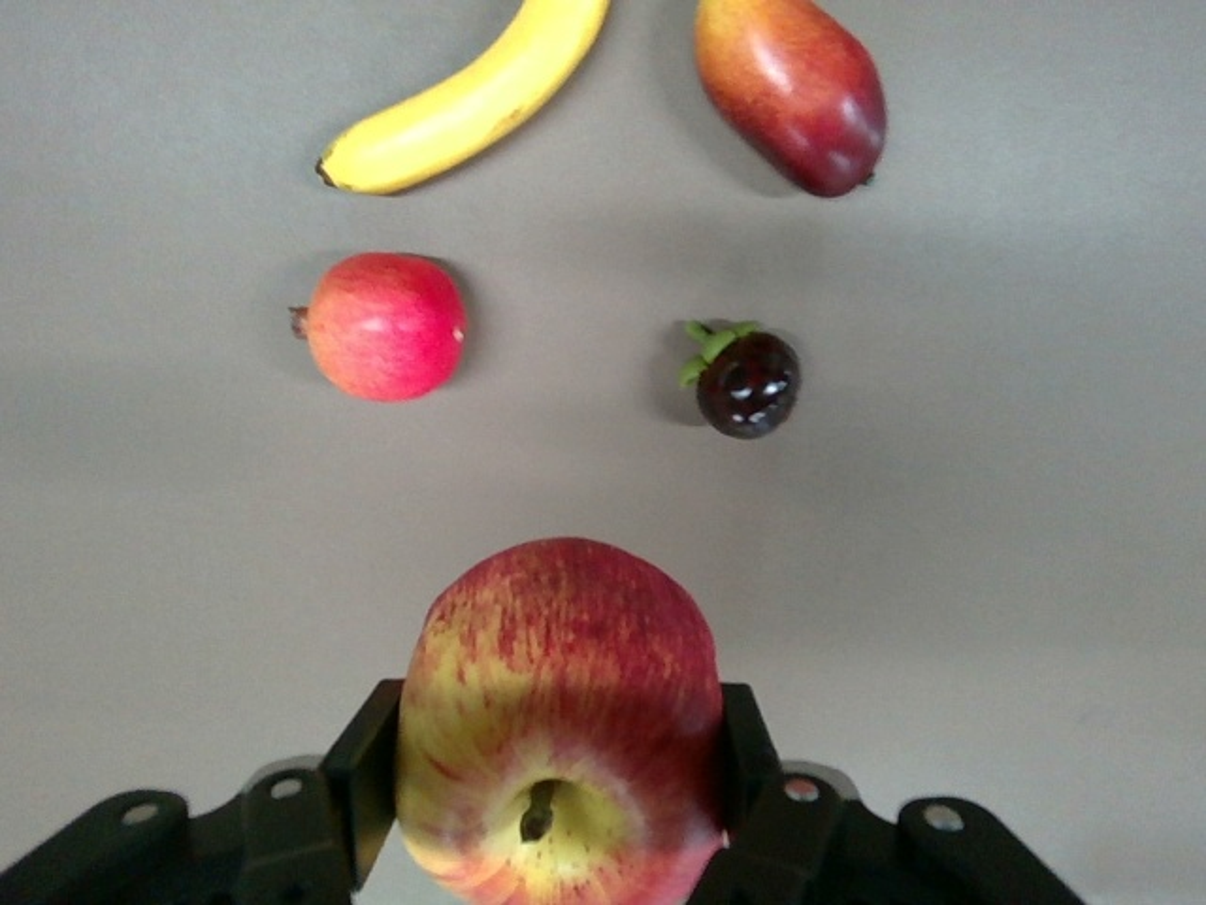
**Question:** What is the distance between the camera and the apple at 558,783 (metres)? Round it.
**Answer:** 0.13

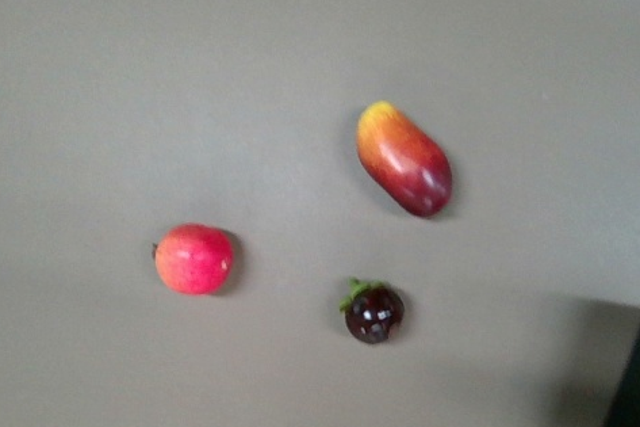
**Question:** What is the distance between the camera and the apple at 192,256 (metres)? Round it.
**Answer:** 0.53

